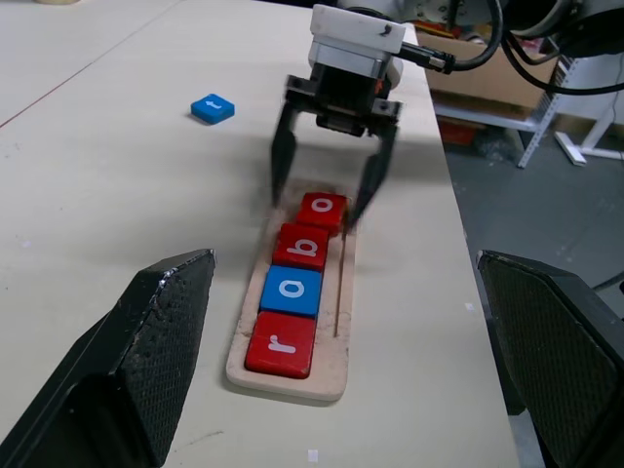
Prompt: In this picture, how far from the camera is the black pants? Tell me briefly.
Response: I can't find the black pants in this picture.

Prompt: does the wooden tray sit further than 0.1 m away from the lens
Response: yes

